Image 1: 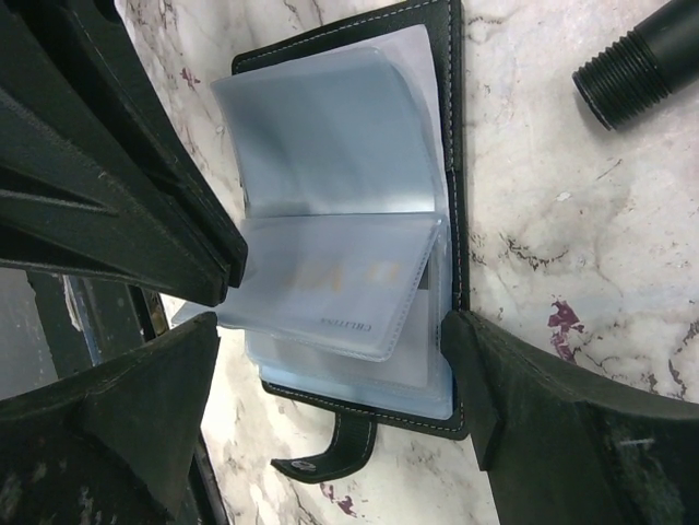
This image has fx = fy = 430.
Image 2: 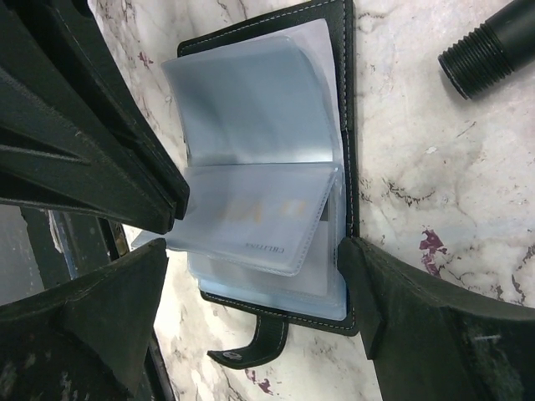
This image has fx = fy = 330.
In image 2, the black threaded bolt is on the right.
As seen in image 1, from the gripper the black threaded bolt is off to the right.
